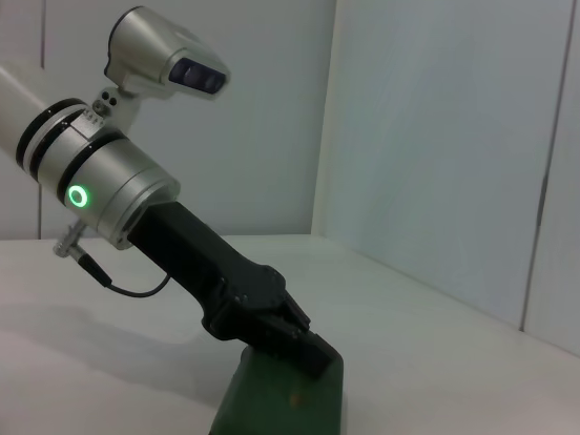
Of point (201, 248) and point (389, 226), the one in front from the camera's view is point (201, 248).
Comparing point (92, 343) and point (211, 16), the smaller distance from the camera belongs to point (92, 343).
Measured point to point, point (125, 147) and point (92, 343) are 7 inches apart.
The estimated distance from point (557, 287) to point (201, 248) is 14 inches.
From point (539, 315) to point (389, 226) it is 10 inches.
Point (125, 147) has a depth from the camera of 16 inches.
